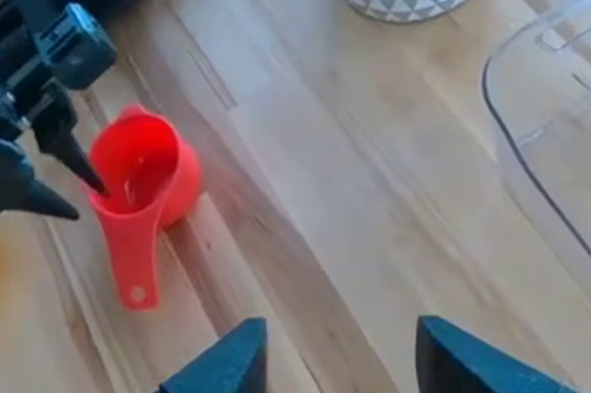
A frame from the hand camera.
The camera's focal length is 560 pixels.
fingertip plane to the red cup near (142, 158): 0.326 meters
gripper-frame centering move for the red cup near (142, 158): left 0.126 meters and down 0.033 meters
